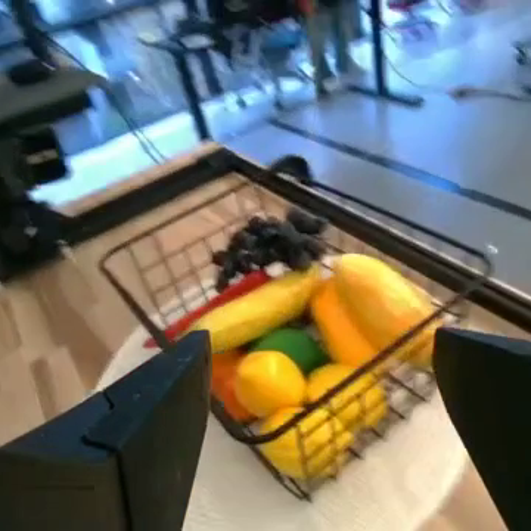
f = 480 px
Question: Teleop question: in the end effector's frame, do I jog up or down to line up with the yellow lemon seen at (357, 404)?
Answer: It's down in the gripper's frame.

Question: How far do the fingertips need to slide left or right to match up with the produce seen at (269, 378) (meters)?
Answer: That's 0.020 meters left.

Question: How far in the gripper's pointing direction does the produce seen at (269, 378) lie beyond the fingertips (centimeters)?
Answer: 21.6 centimeters more.

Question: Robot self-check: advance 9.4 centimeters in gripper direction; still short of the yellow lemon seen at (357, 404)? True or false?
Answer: True.

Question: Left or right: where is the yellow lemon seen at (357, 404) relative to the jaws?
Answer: Right, judging by the image.

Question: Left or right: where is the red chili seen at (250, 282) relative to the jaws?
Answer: left

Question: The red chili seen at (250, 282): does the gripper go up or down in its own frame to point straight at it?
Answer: Move the gripper down.

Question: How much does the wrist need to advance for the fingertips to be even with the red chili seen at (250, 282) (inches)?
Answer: I'd say 13.6 inches.

